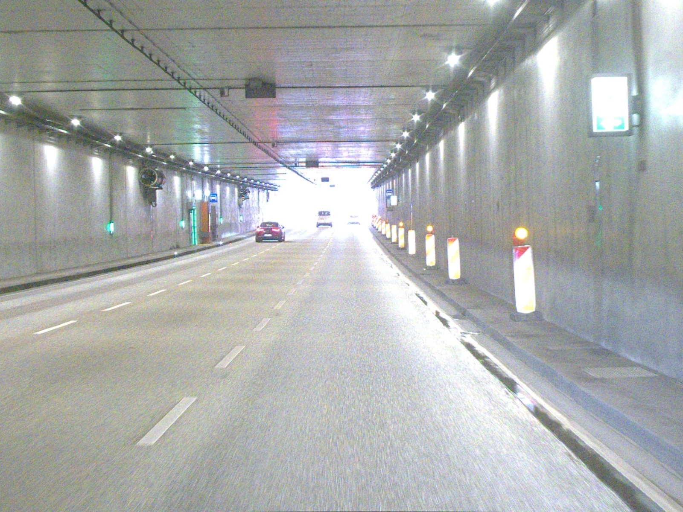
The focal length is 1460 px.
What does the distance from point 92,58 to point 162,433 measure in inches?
800

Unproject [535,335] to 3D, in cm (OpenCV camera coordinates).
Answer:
(266, 108, 1993)

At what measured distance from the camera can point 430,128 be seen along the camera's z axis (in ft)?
179

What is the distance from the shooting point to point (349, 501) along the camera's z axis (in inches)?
331

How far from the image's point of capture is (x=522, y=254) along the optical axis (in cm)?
2733

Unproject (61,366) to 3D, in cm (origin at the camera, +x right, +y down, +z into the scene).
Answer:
(-321, 126, 1682)

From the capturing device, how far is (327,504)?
8.45 metres

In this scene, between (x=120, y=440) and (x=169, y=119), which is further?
(x=169, y=119)

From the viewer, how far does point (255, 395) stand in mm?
14029

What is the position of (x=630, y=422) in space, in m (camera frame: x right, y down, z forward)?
(2.24, 1.28, 11.28)

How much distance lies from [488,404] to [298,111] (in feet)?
109

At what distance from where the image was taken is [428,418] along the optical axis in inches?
489

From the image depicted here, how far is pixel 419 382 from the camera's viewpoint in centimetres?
1541

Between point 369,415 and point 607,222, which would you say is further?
point 607,222

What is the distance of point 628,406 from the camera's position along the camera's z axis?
11924 millimetres

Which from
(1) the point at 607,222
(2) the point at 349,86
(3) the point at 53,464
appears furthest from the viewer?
(2) the point at 349,86

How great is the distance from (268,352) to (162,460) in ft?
28.9

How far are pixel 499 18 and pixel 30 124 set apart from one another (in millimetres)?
20430

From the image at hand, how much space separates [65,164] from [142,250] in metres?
16.0

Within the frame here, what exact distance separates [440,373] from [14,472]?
7.69 meters

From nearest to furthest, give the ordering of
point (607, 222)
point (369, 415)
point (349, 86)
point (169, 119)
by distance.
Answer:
point (369, 415), point (607, 222), point (349, 86), point (169, 119)

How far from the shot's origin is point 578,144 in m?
20.2

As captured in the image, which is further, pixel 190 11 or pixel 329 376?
pixel 190 11
